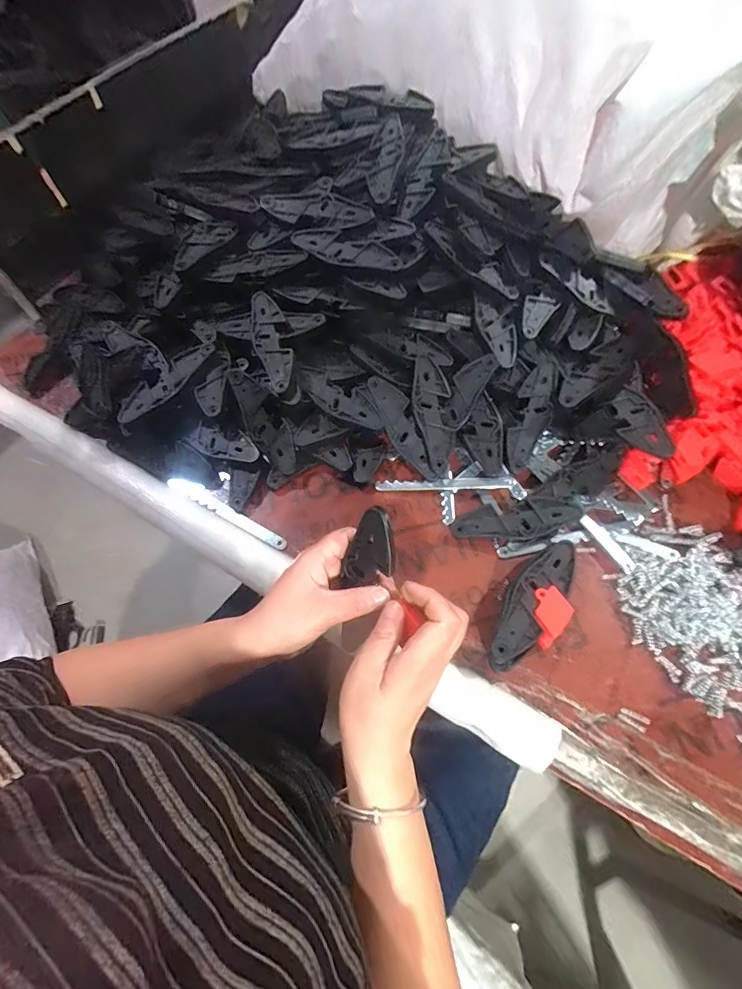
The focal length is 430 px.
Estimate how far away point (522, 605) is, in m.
0.376
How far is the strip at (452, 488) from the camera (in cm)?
46.1
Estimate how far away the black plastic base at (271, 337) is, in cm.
45.2
